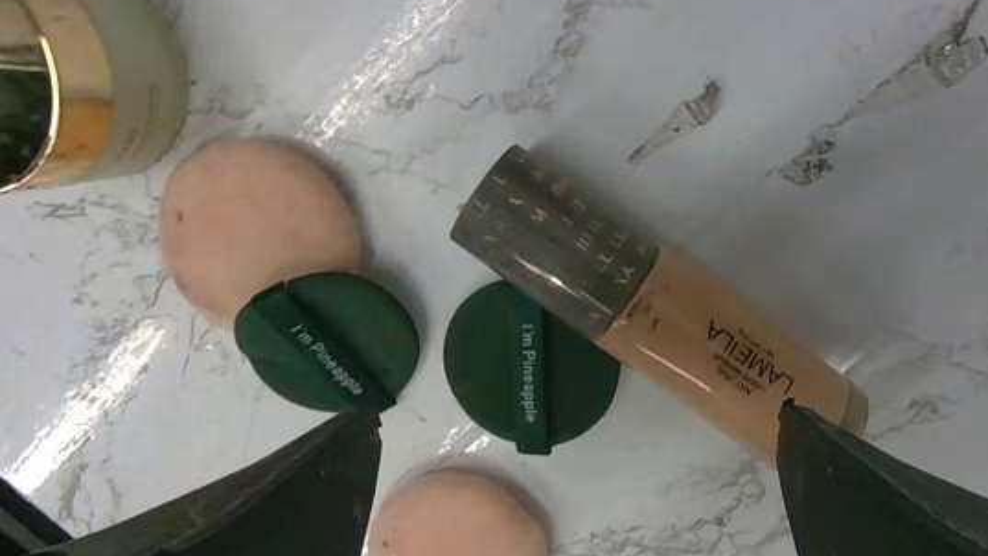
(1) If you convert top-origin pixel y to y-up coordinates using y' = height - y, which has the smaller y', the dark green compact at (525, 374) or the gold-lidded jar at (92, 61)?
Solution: the dark green compact
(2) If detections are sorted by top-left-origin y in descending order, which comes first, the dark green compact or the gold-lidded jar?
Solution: the dark green compact
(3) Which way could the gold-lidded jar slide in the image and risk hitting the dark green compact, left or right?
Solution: right
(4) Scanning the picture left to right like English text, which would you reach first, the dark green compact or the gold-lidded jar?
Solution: the gold-lidded jar
